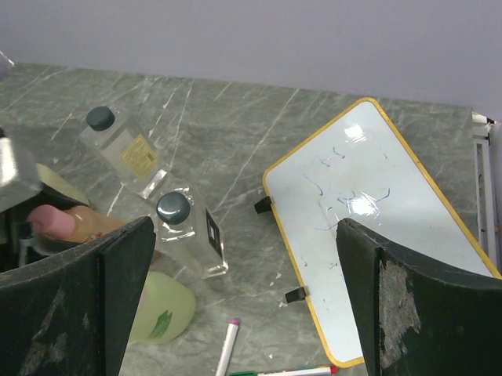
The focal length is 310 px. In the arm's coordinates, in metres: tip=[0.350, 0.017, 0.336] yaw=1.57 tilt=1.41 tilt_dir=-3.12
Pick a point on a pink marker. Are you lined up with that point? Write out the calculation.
Pink marker: pixel (232, 329)
Spot straight below the gripper: (286, 314)
Offset right in the picture ≈ -0.074 m
Offset up in the picture ≈ -0.019 m
Picture right, in the arm's axes = (cos(yaw), sin(yaw)) = (cos(1.57), sin(1.57)) = (0.001, 1.000)
Picture up, in the arm's axes = (-sin(yaw), cos(yaw)) = (-1.000, 0.001)
Move = offset right × picture right + offset up × picture up = -0.074 × (0.001, 1.000) + (-0.019) × (-1.000, 0.001) = (0.019, -0.074) m
Target = tip + move = (0.350, 0.017) + (0.019, -0.074) = (0.369, -0.057) m
Distance to move = √(0.019² + (-0.074)²) = 0.076 m
Lined up (within 0.02 m)? 0.076 ≥ 0.02, so no
